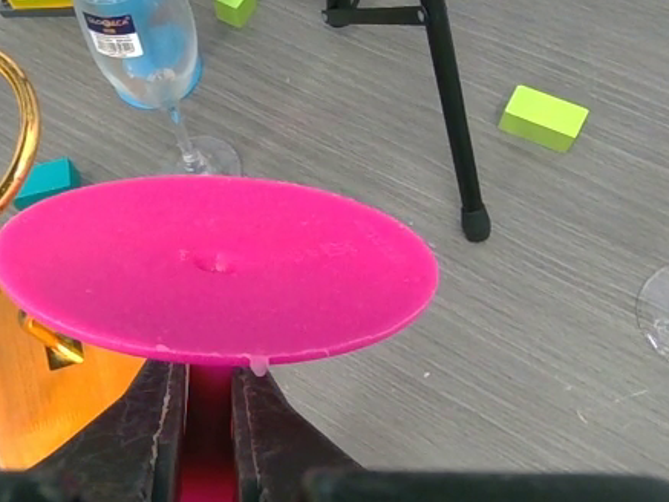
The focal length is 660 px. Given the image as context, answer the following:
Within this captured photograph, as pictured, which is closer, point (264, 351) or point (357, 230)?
point (264, 351)

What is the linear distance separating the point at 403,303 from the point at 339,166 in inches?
15.67

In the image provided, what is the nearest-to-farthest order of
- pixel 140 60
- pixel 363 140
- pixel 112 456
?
pixel 112 456
pixel 140 60
pixel 363 140

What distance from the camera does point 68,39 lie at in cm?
54.9

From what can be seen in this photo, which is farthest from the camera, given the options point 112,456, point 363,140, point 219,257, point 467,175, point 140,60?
point 363,140

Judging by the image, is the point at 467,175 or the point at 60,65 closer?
the point at 467,175

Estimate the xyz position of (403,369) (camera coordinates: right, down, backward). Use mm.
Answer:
(43, 79, -446)

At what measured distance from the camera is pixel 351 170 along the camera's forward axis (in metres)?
0.50

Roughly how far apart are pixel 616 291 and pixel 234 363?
42.1 cm

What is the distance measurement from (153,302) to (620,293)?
422 millimetres

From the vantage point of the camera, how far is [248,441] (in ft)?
0.29

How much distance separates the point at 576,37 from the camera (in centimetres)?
54.2

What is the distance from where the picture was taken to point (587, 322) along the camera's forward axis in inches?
18.07

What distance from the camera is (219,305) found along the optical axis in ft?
0.35

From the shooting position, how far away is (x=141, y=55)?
0.33 metres

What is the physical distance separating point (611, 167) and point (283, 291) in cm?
44.0

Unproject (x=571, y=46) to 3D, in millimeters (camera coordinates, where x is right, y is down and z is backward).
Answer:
(173, -152, -539)

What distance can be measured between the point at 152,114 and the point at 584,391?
14.54 inches

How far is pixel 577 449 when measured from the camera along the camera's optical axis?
429 mm

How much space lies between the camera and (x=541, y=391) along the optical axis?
0.44 m

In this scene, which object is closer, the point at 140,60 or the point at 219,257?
the point at 219,257

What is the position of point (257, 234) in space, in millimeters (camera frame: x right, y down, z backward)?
(-15, -3, -128)

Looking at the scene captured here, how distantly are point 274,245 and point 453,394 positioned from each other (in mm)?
340
